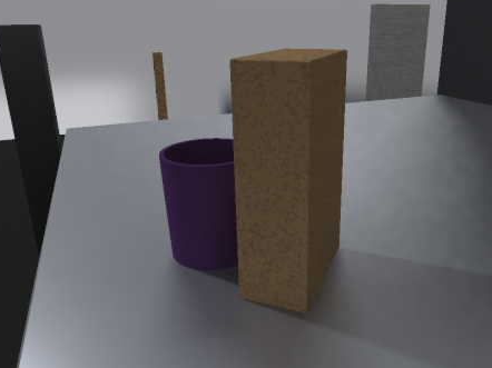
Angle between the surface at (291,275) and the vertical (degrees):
0
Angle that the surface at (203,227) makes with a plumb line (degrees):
2
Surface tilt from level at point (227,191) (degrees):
88
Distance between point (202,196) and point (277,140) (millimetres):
92
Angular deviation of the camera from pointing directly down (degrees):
69
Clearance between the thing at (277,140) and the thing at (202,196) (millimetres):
13
